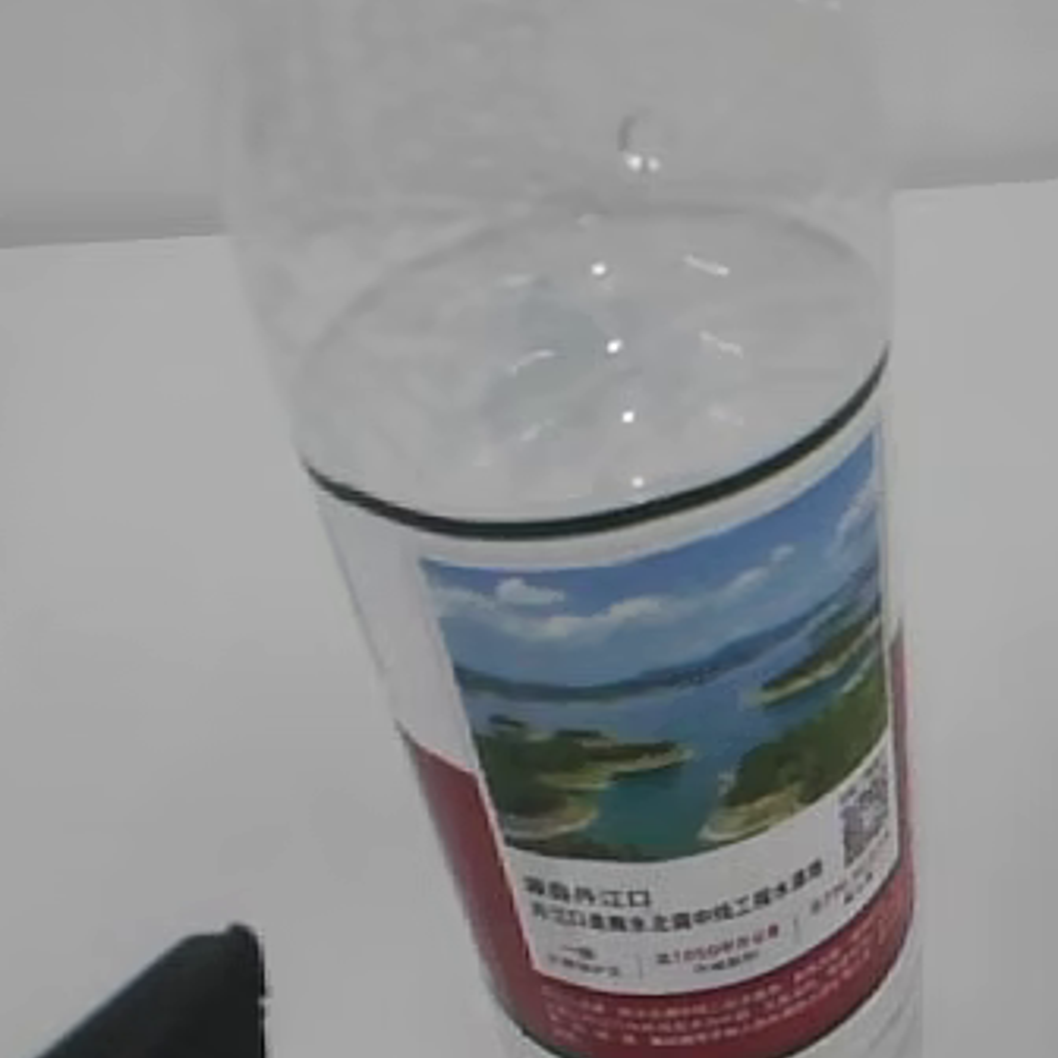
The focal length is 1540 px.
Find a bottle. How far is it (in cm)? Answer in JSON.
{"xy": [684, 905], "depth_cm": 17.6}
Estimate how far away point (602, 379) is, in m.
0.138
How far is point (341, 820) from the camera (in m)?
0.293
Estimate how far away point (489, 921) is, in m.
0.191
